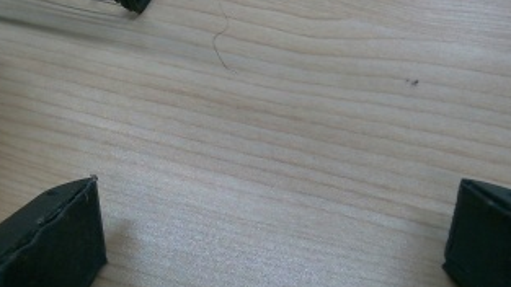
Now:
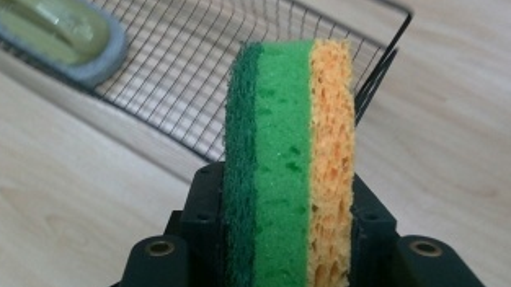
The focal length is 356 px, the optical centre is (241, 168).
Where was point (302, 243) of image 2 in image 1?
moved
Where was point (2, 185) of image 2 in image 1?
out of view
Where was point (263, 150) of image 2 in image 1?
moved
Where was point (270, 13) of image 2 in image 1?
out of view
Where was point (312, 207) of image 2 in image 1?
moved
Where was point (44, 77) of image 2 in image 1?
out of view
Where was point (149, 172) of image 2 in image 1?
out of view
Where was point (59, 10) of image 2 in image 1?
out of view
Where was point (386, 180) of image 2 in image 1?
out of view
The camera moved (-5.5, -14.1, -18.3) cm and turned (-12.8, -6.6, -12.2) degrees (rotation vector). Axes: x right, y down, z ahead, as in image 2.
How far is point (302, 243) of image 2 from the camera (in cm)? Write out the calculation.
In image 1: it moved, so can't triangulate
Estimated depth ≈ 7.0 cm
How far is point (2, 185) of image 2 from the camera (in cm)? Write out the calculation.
In image 1: out of view, so can't triangulate
Estimated depth ≈ 32.2 cm
